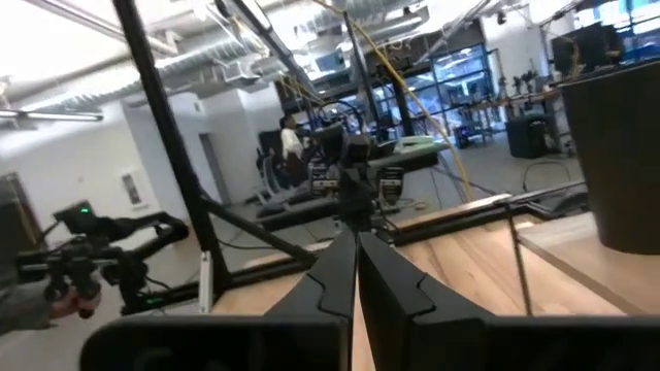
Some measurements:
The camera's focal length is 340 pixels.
Question: how far away is the surface at (331, 82) from the camera in this shot
[A] 5.47m
[B] 24.59m
[C] 11.60m
[D] 52.13m
Answer: [A] 5.47m

Question: Estimate the camera's range to the surface at (199, 154).
[A] 1.69m
[B] 5.59m
[C] 10.16m
[D] 3.07m
Answer: [B] 5.59m

Question: Let me check the distance from the surface at (531, 329) to the surface at (554, 17).
[A] 2.98m
[B] 6.32m
[C] 28.45m
[D] 13.41m
Answer: [B] 6.32m

Question: Which object has the greater depth, the surface at (406, 68) or the surface at (565, 243)?
[A] the surface at (406, 68)
[B] the surface at (565, 243)
Answer: [A] the surface at (406, 68)

Question: So how far is the surface at (331, 82) from the surface at (565, 243)?
[A] 3.15m
[B] 1.03m
[C] 1.80m
[D] 5.49m
Answer: [D] 5.49m

Question: I'd like to know how much farther the surface at (554, 17) is than the surface at (295, 220) from where the camera is.
[A] 3.59m
[B] 6.42m
[C] 11.46m
[D] 20.48m
Answer: [A] 3.59m

Question: Looking at this photo, what's the depth of the surface at (531, 329)?
[A] 0.07m
[B] 0.04m
Answer: [B] 0.04m

Question: I'm wondering how far the surface at (406, 68) is from the surface at (199, 154).
[A] 3.78m
[B] 1.74m
Answer: [A] 3.78m

